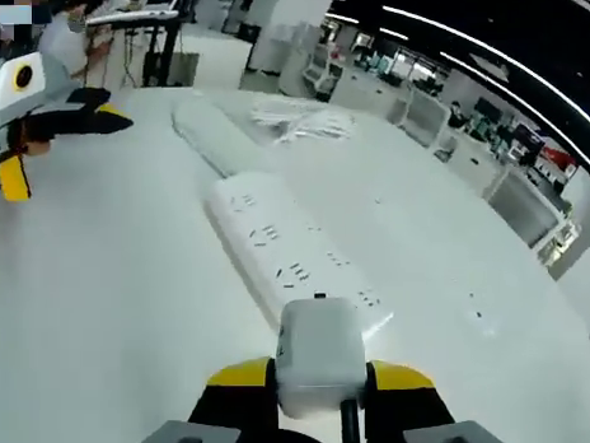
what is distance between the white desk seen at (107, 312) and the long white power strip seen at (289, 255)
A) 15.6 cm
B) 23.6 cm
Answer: A) 15.6 cm
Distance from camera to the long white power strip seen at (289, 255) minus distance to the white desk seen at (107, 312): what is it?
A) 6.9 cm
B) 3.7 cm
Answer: A) 6.9 cm
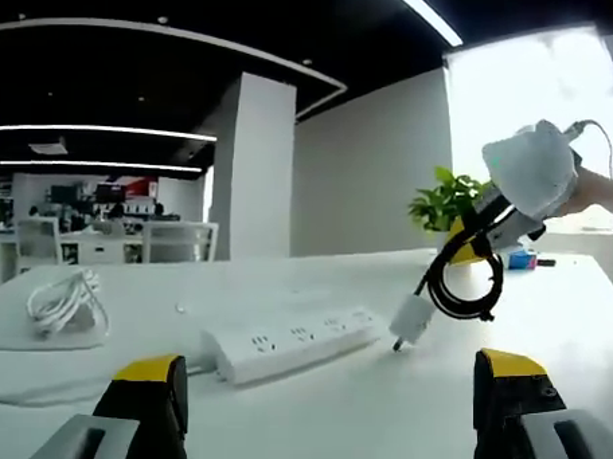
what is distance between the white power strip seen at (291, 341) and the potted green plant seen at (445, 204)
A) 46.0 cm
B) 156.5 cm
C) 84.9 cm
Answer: C) 84.9 cm
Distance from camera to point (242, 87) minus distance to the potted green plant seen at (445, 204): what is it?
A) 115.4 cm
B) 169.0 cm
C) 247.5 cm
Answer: B) 169.0 cm
